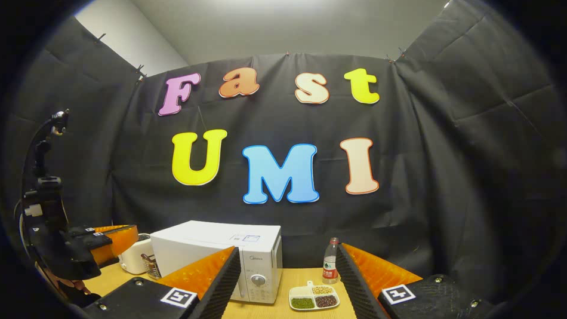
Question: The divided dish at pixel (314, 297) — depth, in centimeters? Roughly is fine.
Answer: The distance from the camera to the divided dish at pixel (314, 297) is 45 centimeters.

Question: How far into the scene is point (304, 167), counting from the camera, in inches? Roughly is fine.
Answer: The camera sees point (304, 167) at a depth of 34 inches.

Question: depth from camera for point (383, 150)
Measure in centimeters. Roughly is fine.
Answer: The camera is separated from point (383, 150) by 87 centimeters.

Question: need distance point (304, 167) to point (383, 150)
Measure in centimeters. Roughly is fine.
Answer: The real-world distance between point (304, 167) and point (383, 150) is approximately 42 centimeters.

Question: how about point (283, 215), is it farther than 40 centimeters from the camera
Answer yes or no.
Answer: yes

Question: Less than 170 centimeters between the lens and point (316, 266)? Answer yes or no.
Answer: yes

